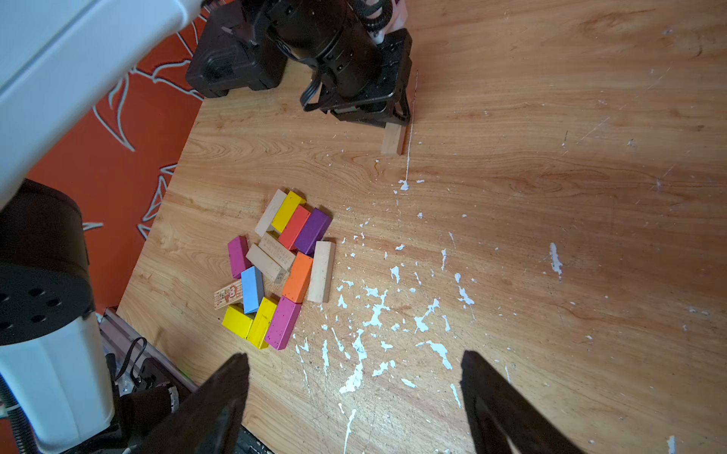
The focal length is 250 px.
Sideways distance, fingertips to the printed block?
20.3cm left.

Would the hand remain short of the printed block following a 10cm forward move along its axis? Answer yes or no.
Yes.

